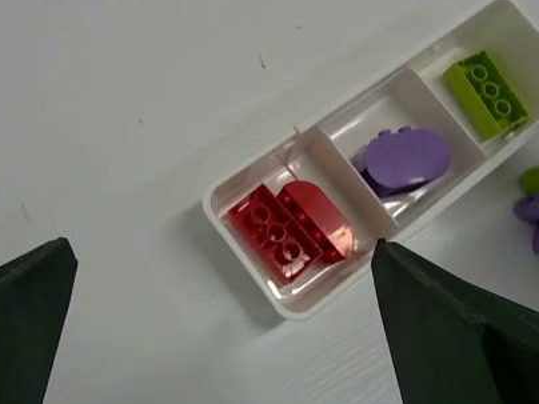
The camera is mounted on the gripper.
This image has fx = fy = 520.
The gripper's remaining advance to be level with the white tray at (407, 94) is 23 centimetres.
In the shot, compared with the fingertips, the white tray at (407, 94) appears higher.
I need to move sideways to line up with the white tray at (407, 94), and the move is 13 centimetres to the right.
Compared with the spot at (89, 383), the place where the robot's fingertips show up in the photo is higher.
